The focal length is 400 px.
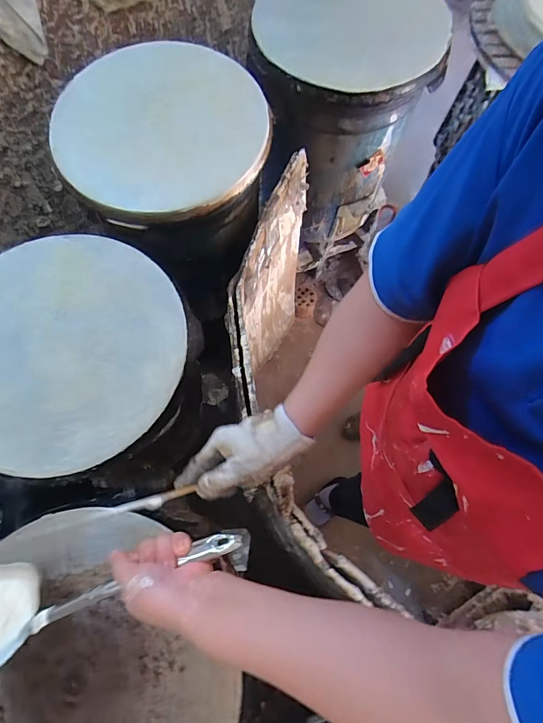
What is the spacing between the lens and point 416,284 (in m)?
0.36

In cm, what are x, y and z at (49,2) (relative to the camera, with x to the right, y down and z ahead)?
(-43.8, -70.4, 77.8)

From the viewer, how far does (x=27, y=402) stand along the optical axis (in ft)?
1.80

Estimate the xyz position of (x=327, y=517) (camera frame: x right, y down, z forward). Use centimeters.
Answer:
(17.6, 50.6, 128.1)

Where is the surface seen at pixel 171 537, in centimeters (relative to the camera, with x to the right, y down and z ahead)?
(-9.4, 16.6, 36.3)

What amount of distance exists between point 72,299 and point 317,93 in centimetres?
59.6

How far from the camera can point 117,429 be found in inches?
21.58

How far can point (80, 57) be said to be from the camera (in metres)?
0.89

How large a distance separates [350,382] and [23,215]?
1.05 metres

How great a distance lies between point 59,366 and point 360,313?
43.1 cm

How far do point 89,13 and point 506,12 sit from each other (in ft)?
2.81

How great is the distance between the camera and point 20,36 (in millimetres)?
770

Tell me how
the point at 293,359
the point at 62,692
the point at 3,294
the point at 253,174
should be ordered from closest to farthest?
the point at 62,692
the point at 3,294
the point at 253,174
the point at 293,359

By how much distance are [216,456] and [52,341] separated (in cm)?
32.2

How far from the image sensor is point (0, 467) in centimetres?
52.3

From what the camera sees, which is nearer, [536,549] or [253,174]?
[536,549]

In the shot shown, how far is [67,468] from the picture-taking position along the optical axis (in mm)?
529

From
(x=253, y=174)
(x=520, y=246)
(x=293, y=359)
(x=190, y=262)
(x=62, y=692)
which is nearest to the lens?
(x=520, y=246)

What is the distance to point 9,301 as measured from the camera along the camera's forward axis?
23.26 inches

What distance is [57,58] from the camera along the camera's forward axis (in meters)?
0.86

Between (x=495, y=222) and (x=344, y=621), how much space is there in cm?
30.7

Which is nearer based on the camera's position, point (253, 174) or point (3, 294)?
point (3, 294)

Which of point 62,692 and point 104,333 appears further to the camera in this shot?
point 104,333
